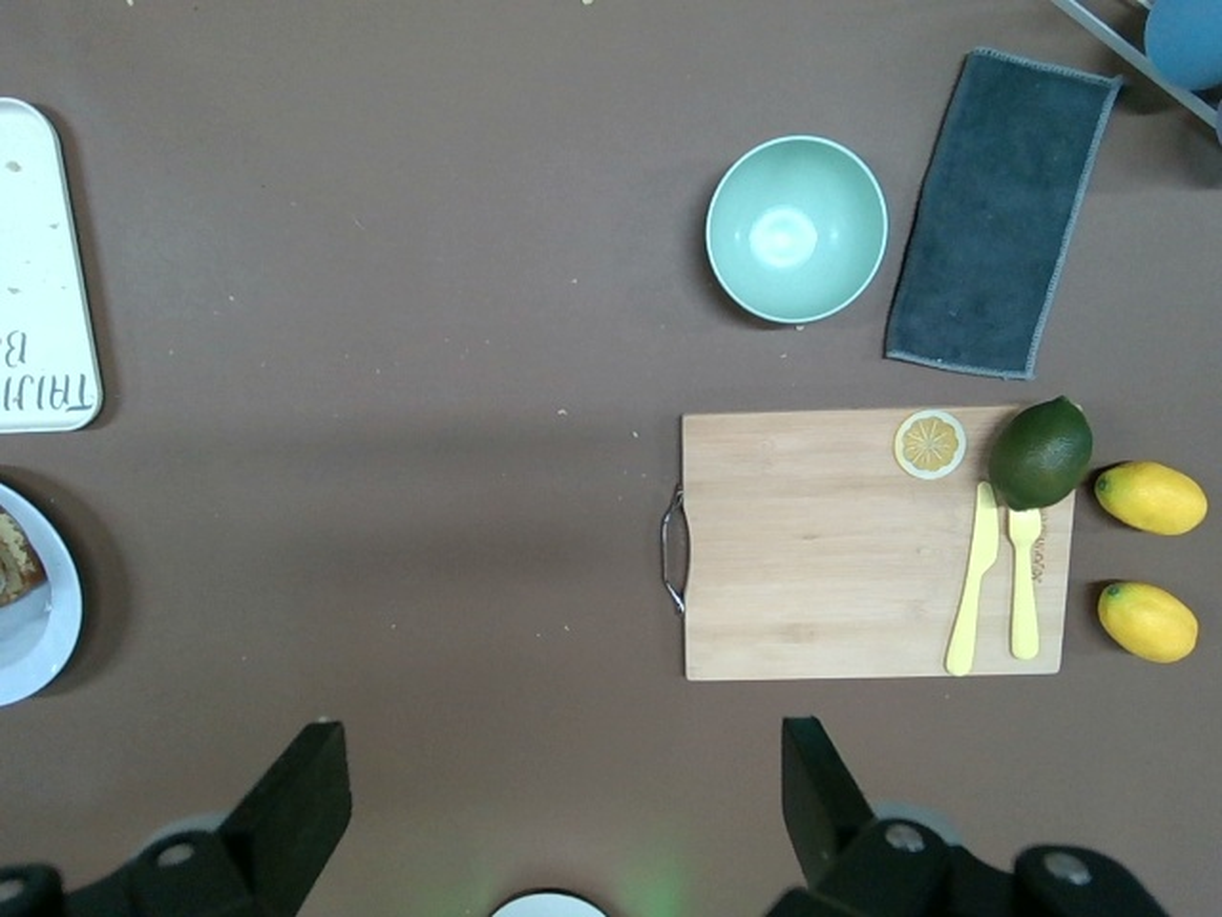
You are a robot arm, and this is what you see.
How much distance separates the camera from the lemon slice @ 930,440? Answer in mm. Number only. 610
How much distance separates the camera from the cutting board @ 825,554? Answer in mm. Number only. 631
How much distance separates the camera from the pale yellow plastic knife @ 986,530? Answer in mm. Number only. 621
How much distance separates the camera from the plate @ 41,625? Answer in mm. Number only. 649
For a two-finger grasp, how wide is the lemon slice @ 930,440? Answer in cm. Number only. 5.9
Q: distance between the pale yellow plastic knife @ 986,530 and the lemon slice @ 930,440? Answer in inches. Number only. 3.6
